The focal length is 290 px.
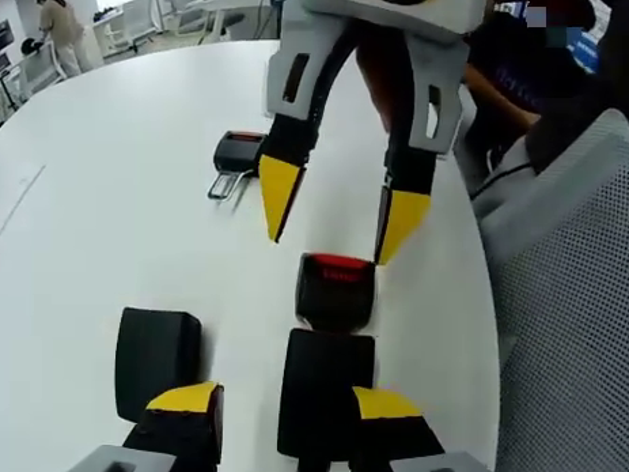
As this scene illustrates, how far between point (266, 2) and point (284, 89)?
1.636 metres

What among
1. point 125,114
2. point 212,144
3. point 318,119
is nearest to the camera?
point 318,119

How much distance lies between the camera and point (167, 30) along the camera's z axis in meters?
2.168

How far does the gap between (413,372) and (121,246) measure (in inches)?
9.54

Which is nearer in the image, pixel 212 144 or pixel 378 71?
pixel 378 71

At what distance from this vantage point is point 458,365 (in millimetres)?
168

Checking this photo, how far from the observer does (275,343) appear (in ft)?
0.561

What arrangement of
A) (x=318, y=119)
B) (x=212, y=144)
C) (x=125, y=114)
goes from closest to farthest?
(x=318, y=119), (x=212, y=144), (x=125, y=114)

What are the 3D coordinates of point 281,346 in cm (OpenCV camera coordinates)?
(-1.9, 6.9, 17.1)

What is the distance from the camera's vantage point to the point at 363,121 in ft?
1.030

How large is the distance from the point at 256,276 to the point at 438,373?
14.3 centimetres

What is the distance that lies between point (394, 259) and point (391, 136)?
98 mm

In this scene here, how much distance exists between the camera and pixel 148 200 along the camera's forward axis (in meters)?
0.231

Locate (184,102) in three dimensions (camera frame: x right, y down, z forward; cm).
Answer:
(-17.0, -18.3, 33.2)

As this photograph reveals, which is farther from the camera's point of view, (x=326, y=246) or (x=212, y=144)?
(x=212, y=144)

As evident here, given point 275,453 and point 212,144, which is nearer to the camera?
point 275,453

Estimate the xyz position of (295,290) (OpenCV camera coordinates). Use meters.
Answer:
(-0.012, 0.036, 0.189)

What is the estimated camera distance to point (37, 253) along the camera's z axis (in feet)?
0.620

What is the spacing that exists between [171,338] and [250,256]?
3.35 inches

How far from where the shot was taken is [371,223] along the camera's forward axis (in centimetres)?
23.0

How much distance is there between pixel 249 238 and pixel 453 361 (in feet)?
0.570

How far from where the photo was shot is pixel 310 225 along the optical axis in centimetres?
22.5

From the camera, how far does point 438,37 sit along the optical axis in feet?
0.341
